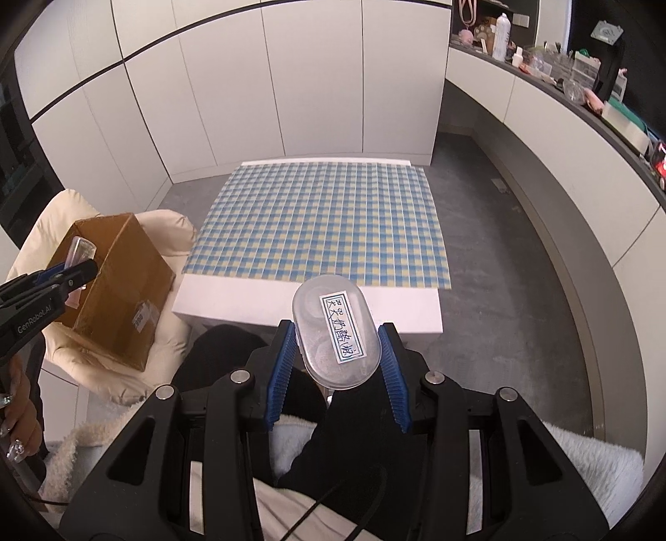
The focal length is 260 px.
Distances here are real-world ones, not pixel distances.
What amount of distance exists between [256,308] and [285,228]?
0.206 meters

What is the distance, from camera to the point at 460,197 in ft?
4.290

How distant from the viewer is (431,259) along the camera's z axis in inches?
20.23

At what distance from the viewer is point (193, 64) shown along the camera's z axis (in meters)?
0.900

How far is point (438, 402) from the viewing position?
0.211ft

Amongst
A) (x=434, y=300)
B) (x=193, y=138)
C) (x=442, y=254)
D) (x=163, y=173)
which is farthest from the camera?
(x=163, y=173)

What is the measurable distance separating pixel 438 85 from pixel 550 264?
1.125 m

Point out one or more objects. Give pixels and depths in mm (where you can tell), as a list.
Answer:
- clear oval plastic box (336,335)
- open cardboard box (121,291): 372 mm

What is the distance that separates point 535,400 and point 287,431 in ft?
3.111

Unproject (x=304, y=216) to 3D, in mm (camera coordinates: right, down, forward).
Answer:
(-72, -112, 602)

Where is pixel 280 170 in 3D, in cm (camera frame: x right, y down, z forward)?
(-16.2, -28.1, 72.8)

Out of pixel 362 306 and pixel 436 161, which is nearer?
pixel 362 306

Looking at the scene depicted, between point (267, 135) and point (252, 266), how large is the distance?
3.702 feet

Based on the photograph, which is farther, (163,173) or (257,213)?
(163,173)

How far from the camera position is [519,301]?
0.912 m

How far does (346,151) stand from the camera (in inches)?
56.42

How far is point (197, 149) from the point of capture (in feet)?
4.463

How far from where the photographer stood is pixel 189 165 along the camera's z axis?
1.449 m
